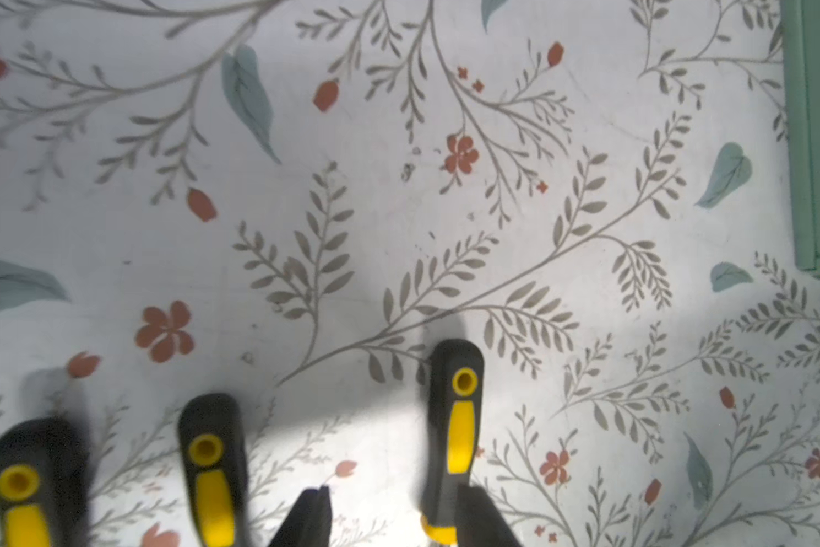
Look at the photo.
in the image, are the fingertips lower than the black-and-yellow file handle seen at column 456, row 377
yes

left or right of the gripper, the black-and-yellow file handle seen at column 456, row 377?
right

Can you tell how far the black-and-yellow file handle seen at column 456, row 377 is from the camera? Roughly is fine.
approx. 112 mm

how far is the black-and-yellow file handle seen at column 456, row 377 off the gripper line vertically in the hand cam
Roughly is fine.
up by 17 mm

